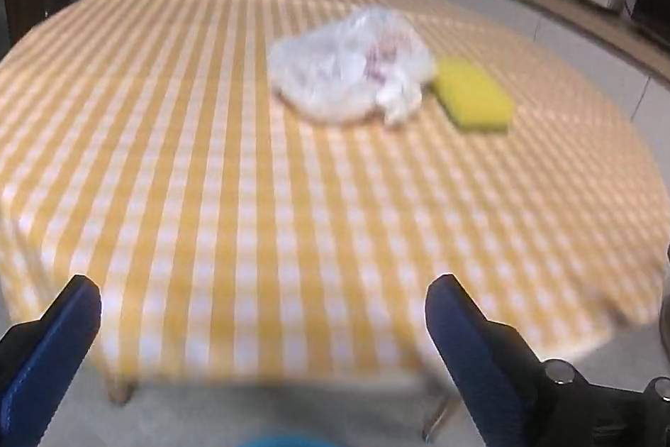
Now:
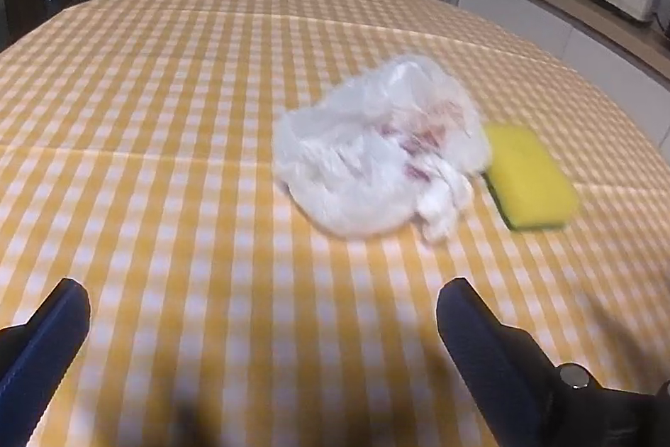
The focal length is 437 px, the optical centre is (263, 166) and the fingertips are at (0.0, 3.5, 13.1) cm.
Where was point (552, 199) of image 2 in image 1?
[492, 105]
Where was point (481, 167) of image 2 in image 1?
[427, 76]
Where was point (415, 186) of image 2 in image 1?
[374, 85]
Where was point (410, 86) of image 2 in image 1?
[370, 28]
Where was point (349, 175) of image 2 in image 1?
[324, 79]
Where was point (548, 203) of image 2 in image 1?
[488, 108]
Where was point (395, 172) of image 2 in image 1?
[358, 73]
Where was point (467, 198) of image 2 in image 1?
[417, 99]
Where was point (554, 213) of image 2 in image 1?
[494, 116]
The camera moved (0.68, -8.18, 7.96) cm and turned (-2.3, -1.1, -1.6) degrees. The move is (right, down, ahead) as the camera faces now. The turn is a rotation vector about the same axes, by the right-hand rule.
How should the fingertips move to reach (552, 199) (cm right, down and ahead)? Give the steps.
In image 1: (492, 105)
Lens distortion: too large to triangulate
Depth by eye ≈ 25.0 cm
Right of the camera ≈ 19.7 cm
Down from the camera ≈ 2.3 cm
Offset = (right, down, depth) - fingertips = (19.7, 2.3, 25.0) - (0.0, 3.5, 13.1) = (19.7, -1.2, 11.9) cm
Is that point where the fingertips would close? no
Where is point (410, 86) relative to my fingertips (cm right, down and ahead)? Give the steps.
In image 1: (370, 28)
Lens distortion: too large to triangulate
Depth by eye ≈ 27.5 cm
Right of the camera ≈ 9.7 cm
Down from the camera ≈ -5.2 cm
Offset = (right, down, depth) - fingertips = (9.7, -5.2, 27.5) - (0.0, 3.5, 13.1) = (9.7, -8.7, 14.4) cm
Is that point where the fingertips would close? no
